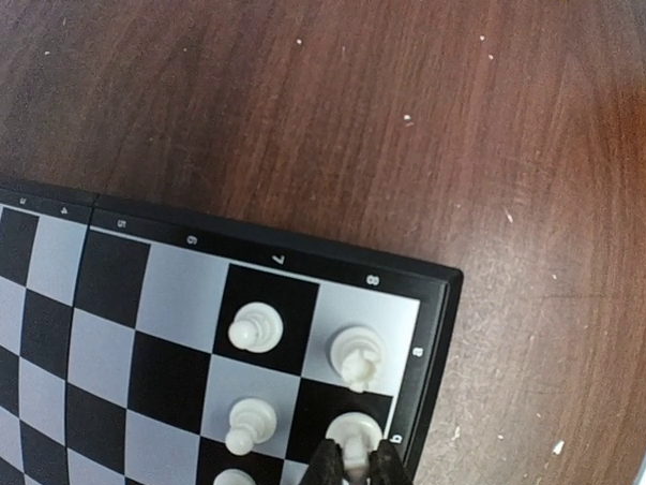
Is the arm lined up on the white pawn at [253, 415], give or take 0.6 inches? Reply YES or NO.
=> NO
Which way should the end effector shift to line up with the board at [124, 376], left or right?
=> Left
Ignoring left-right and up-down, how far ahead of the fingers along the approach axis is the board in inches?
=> 0.9 inches
